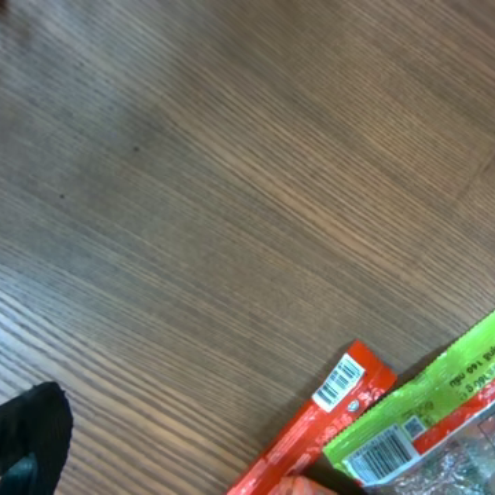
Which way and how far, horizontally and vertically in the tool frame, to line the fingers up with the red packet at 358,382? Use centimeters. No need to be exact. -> 4 centimeters to the right and 11 centimeters down
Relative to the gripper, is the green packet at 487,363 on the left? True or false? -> false
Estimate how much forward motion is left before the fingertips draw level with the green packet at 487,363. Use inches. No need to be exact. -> 5 inches
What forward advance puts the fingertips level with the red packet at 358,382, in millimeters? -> 131 millimeters
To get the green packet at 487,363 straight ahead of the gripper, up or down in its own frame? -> down
